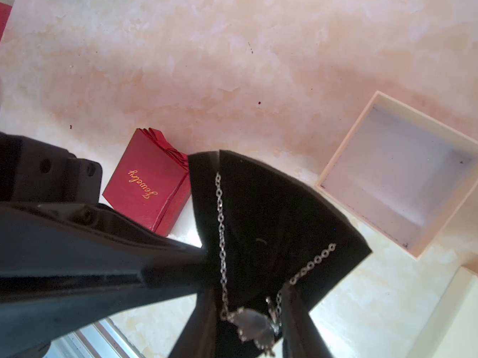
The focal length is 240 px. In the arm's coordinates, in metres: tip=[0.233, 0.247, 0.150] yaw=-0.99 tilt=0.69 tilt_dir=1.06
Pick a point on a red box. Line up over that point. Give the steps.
Red box: at (147, 191)
Spot straight below the gripper: (247, 301)
Offset right in the image ≈ -0.148 m
Offset up in the image ≈ 0.046 m
Image right, in the arm's axes = (cos(yaw), sin(yaw)) = (cos(-0.99), sin(-0.99)) = (0.549, -0.836)
Image up, in the arm's axes = (-sin(yaw), cos(yaw)) = (0.836, 0.549)
Move = offset right × image right + offset up × image up = -0.148 × (0.549, -0.836) + 0.046 × (0.836, 0.549) = (-0.043, 0.149) m
Goal = tip + move = (0.233, 0.247) + (-0.043, 0.149) = (0.190, 0.396) m
Length of the move = √((-0.043)² + 0.149²) = 0.155 m
Lined up to begin with (within 0.02 m)? 0.155 ≥ 0.02, so no
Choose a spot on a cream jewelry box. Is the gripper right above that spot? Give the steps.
Cream jewelry box: at (396, 165)
Spot straight below the gripper: (247, 301)
Offset right in the image ≈ 0.081 m
Offset up in the image ≈ 0.065 m
Image right, in the arm's axes = (cos(yaw), sin(yaw)) = (cos(-0.99), sin(-0.99)) = (0.549, -0.836)
Image up, in the arm's axes = (-sin(yaw), cos(yaw)) = (0.836, 0.549)
Move = offset right × image right + offset up × image up = 0.081 × (0.549, -0.836) + 0.065 × (0.836, 0.549) = (0.099, -0.032) m
Goal = tip + move = (0.233, 0.247) + (0.099, -0.032) = (0.332, 0.215) m
Length of the move = √(0.099² + (-0.032)²) = 0.104 m
Lined up (within 0.02 m)? 0.104 ≥ 0.02, so no
